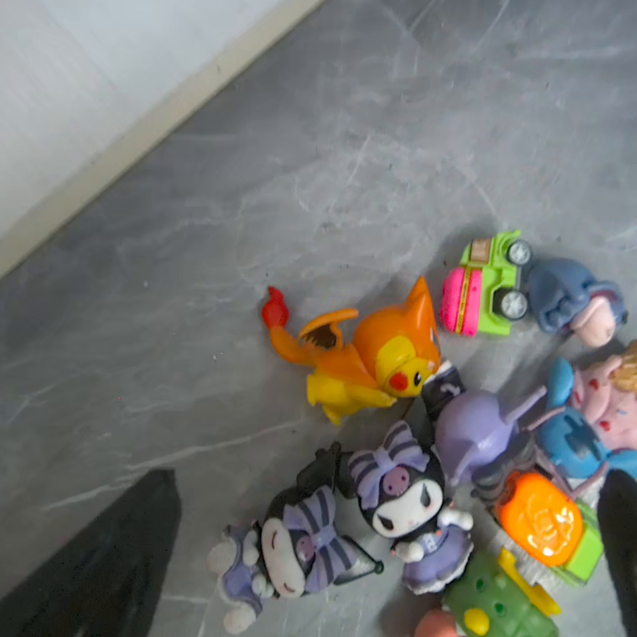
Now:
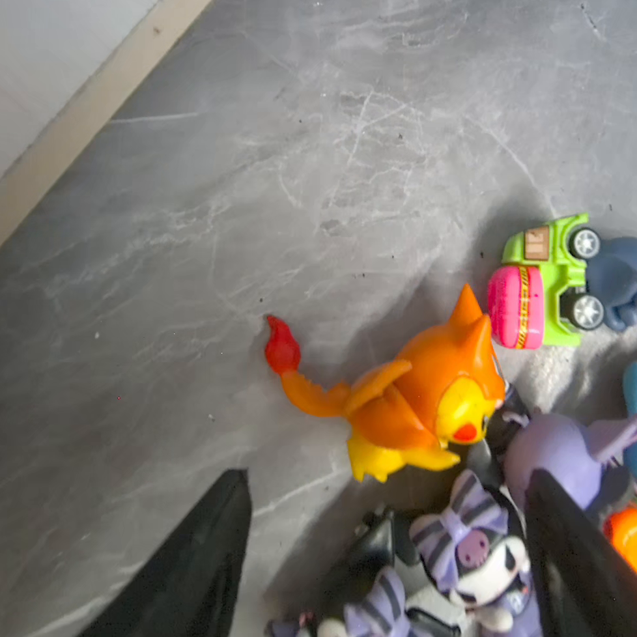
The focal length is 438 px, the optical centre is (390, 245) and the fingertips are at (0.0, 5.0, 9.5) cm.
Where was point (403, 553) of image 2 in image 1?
[342, 483]
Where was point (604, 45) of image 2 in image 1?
[564, 113]
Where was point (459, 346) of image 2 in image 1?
[403, 314]
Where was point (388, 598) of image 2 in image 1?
[321, 505]
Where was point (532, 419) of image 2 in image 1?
[464, 391]
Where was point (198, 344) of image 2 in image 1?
[215, 301]
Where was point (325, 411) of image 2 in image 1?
[298, 358]
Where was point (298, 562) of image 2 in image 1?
[260, 489]
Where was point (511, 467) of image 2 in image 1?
[439, 428]
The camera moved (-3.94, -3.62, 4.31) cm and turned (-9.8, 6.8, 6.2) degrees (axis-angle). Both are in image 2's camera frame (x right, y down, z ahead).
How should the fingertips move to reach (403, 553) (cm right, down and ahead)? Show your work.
Match in image 1: (342, 483)
Lens distortion: small
With the camera's turn undone = (342, 483) rotated by (9.8, -6.8, -6.2) degrees = (315, 403)
Disparity in y = 403 - 553 = -150 px
Pixels from centre = 403 - 245 = 158 px
Depth = (focal length · move down - pixels from centre · move ahead) / disparity = (438 · (-3.62) - 158 · 4.31) / (-150) = (-1585.56 - 680.98) / (-150) = -2266.54 / (-150) = 15.1 cm
Right of the camera ≈ 0.5 cm
Down from the camera ≈ 10.0 cm
Offset = (right, down, depth) - fingertips = (0.5, 10.0, 15.1) - (0.0, 5.0, 9.5) = (0.5, 5.0, 5.6) cm
Between the fingers? no
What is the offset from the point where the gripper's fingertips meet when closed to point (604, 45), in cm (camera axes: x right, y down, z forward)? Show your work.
Match in image 1: (564, 113)
Lens distortion: small
With the camera's turn undone = (564, 113) rotated by (9.8, -6.8, -6.2) degrees = (497, 17)
Disparity in x = 497 - 604 = -107 px
Pixels from centre = 497 - 390 = 107 px
Depth = (focal length · move right - pixels from centre · move ahead) / disparity = (438 · (-3.94) - 107 · 4.31) / (-107) = (-1725.72 - 461.17) / (-107) = -2186.89 / (-107) = 20.4 cm
Right of the camera ≈ 10.1 cm
Down from the camera ≈ -8.8 cm
Offset = (right, down, depth) - fingertips = (10.1, -8.8, 20.4) - (0.0, 5.0, 9.5) = (10.1, -13.8, 10.9) cm
Between the fingers? no
